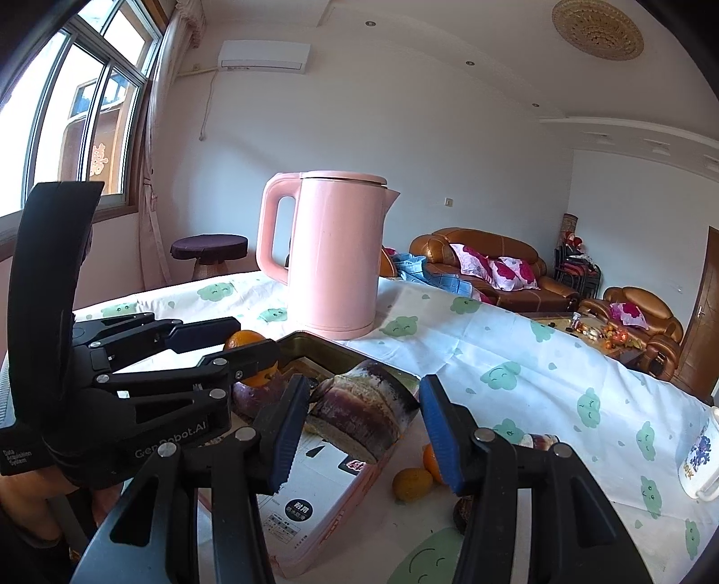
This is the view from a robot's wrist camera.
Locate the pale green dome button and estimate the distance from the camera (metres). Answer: I don't see the pale green dome button anywhere in the frame.
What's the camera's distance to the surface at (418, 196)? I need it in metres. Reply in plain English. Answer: Its depth is about 2.61 meters.
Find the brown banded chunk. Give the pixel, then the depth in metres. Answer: (360, 413), 0.10 meters
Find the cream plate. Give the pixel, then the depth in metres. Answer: I don't see a cream plate.
